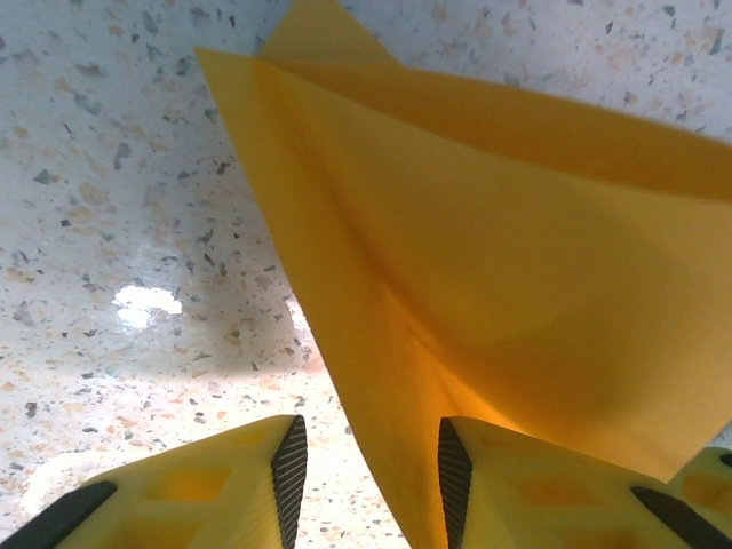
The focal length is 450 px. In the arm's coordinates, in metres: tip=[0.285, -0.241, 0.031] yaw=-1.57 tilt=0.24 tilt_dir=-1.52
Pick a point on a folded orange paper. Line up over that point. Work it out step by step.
Folded orange paper: pixel (480, 262)
Going straight down, the gripper lands at: (371, 437)
Error right in the picture ≈ 0.028 m
Error up in the picture ≈ 0.030 m
Picture right, in the arm's axes = (cos(yaw), sin(yaw)) = (cos(-1.57), sin(-1.57)) = (0.001, -1.000)
Picture up, in the arm's axes = (-sin(yaw), cos(yaw)) = (1.000, 0.001)
Move = error right × picture right + error up × picture up = 0.028 × (0.001, -1.000) + 0.030 × (1.000, 0.001) = (0.030, -0.028) m
Goal = tip + move = (0.285, -0.241) + (0.030, -0.028) = (0.315, -0.269) m
Length of the move = √(0.030² + (-0.028)²) = 0.041 m
Already lined up (within 0.02 m)? 0.041 ≥ 0.02, so no
